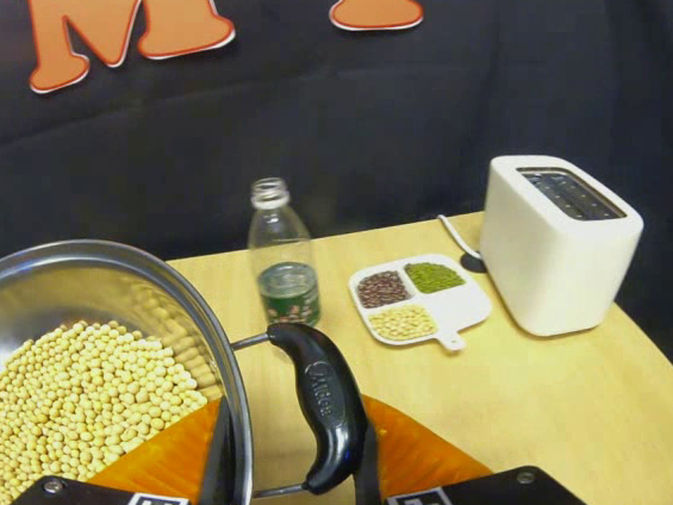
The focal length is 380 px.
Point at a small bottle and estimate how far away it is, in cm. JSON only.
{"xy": [282, 253], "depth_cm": 33.6}
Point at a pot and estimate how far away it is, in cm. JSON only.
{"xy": [18, 294], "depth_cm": 21.8}
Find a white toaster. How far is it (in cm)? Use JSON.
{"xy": [560, 241], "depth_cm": 29.0}
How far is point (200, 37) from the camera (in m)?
0.520
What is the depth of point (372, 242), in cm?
60.0
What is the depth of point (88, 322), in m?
0.235
